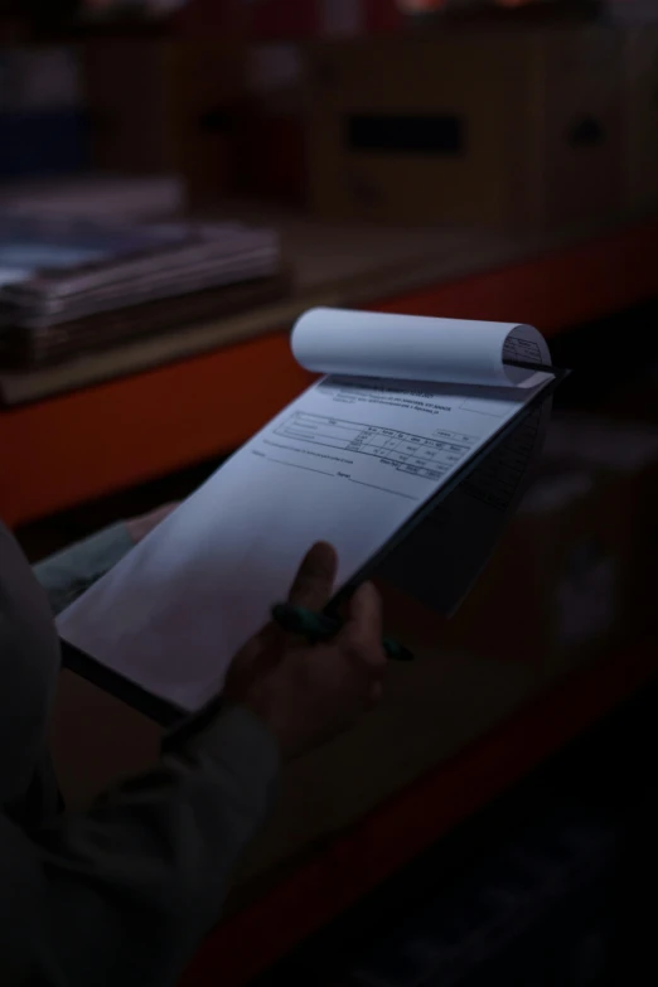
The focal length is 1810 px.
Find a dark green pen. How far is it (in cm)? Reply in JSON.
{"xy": [327, 629], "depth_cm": 114.6}
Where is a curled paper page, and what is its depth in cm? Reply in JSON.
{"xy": [417, 347], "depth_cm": 127.3}
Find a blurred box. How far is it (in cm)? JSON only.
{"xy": [468, 127], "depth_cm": 218.1}
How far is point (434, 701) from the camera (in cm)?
208.0
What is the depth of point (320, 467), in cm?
124.9
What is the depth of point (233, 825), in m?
1.125
